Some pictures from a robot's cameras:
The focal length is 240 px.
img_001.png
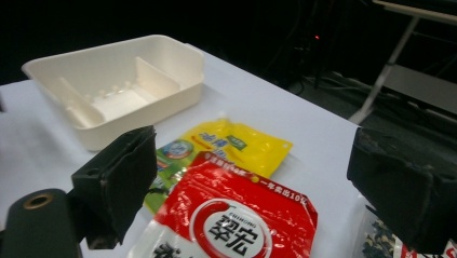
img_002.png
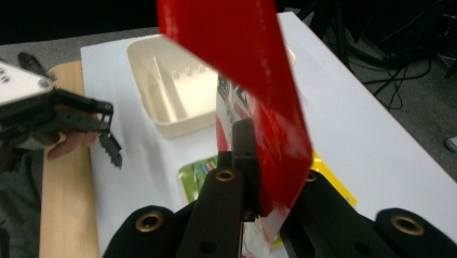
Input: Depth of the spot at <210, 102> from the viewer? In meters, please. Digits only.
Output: 0.412
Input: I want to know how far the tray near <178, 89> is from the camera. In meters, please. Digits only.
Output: 0.422
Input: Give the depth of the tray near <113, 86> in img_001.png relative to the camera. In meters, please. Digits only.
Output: 0.432
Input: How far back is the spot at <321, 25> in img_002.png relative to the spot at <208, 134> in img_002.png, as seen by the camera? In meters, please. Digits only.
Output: 1.110
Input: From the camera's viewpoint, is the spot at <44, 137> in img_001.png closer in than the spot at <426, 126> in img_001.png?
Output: Yes
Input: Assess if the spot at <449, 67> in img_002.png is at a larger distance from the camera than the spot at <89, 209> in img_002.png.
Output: Yes
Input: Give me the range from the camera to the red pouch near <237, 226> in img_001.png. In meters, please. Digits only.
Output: 0.244
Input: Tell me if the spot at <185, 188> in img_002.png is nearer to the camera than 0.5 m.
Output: Yes
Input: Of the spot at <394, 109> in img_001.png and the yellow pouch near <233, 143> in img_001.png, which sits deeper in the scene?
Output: spot at <394, 109> in img_001.png
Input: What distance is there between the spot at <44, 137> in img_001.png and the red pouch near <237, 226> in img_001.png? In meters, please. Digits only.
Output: 0.308
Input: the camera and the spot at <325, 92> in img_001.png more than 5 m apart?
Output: No
